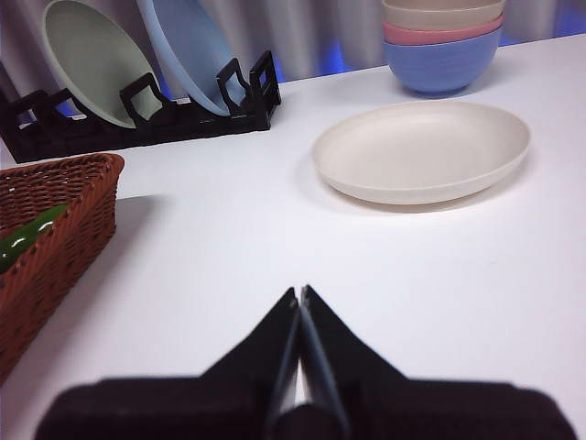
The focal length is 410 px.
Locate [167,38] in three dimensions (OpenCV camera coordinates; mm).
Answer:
(-160, -216, 497)

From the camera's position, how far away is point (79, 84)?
21.46 inches

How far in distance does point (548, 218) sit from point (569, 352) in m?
0.124

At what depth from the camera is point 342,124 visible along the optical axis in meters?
0.470

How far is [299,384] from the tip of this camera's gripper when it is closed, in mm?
108

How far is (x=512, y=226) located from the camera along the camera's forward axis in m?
0.308

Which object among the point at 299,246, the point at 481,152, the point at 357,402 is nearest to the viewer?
the point at 357,402

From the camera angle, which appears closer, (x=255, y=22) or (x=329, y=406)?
(x=329, y=406)

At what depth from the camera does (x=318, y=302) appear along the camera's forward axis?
11.6 centimetres

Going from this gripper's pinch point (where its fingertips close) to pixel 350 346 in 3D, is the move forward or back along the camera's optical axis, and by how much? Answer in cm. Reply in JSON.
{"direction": "back", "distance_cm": 4.2}

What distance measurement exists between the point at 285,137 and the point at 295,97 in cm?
16.3

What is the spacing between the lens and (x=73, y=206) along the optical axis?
1.048ft

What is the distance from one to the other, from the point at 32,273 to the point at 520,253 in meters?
0.323

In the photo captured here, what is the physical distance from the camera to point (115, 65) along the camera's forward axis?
2.108 ft

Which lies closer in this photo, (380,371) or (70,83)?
(380,371)

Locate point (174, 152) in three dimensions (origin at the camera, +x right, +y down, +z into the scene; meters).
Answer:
(-0.172, -0.090, 0.565)

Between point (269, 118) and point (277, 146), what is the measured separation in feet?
0.319

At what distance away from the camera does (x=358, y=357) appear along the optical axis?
0.284 feet

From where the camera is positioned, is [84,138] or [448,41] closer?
[448,41]

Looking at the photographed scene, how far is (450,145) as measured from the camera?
0.422m

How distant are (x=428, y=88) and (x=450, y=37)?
73 millimetres

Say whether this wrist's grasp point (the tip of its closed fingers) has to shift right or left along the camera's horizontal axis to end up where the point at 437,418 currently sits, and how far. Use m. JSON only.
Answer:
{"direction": "right", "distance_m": 0.018}

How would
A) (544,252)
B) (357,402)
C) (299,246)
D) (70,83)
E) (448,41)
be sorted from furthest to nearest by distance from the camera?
(70,83) → (448,41) → (299,246) → (544,252) → (357,402)

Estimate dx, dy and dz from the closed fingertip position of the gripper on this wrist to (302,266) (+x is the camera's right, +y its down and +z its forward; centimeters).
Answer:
(0.2, 1.0, 18.1)

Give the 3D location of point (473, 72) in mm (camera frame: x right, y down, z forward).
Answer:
(218, -183, 521)

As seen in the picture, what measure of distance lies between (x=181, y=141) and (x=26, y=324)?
365 mm

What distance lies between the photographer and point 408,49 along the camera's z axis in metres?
0.504
